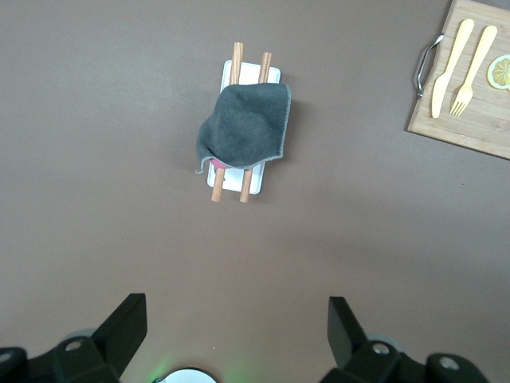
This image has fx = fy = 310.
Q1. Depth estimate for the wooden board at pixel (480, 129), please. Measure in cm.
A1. 57.7 cm.

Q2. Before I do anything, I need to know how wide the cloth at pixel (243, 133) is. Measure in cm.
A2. 14.9 cm.

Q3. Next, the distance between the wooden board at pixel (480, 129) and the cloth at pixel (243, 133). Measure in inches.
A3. 17.9 in.

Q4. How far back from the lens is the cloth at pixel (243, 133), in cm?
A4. 47.8 cm.

